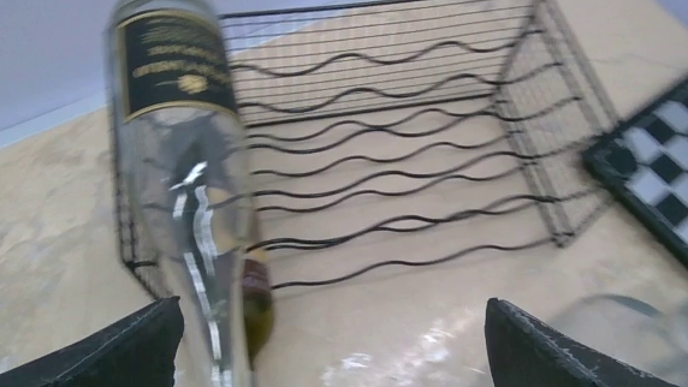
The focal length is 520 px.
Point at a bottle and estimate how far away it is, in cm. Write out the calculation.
Position in the image: (181, 135)
Endpoints: (136, 222), (249, 199)
Span in pixels = √((249 − 136)² + (222 − 199)²) = 115 px
Actual span ≈ 7.0 cm
Depth = focal length × actual span / span in pixels = 520 × 7.0 / 115 = 31.7 cm
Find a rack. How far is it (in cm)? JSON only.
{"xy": [385, 84], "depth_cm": 58.1}
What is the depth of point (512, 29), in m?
0.646
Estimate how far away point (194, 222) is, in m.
0.306
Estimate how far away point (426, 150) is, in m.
0.548
